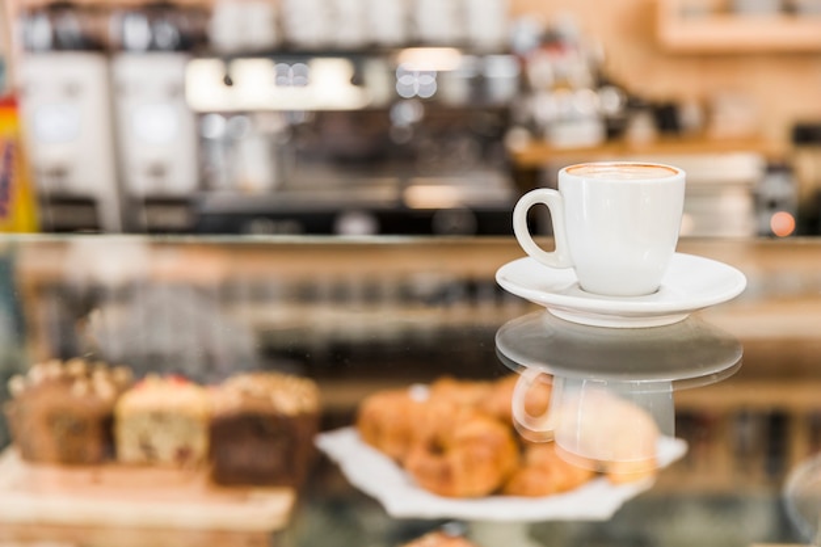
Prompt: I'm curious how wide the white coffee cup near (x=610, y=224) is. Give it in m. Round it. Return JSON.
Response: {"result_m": 0.07}

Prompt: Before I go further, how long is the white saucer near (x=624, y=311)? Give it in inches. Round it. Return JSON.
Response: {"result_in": 5}

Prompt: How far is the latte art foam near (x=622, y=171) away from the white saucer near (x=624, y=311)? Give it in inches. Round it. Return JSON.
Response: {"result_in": 4}

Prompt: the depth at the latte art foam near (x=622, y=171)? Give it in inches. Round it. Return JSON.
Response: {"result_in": 33}

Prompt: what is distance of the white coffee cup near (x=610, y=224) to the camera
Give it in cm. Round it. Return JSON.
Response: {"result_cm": 81}

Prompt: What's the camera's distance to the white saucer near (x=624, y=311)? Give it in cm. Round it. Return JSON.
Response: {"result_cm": 80}

